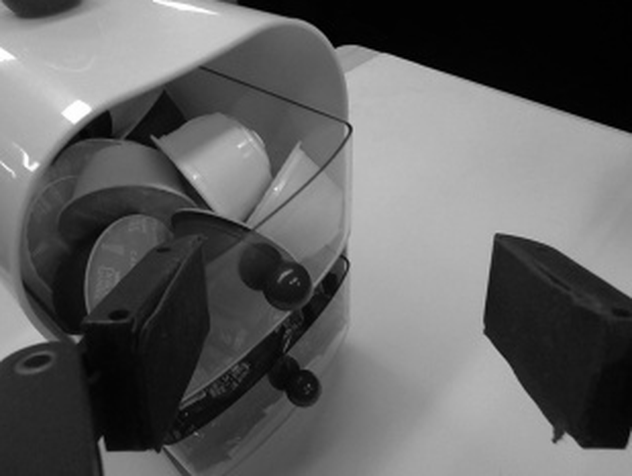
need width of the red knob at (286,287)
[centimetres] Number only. 1.7
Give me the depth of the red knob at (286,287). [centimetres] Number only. 14.8
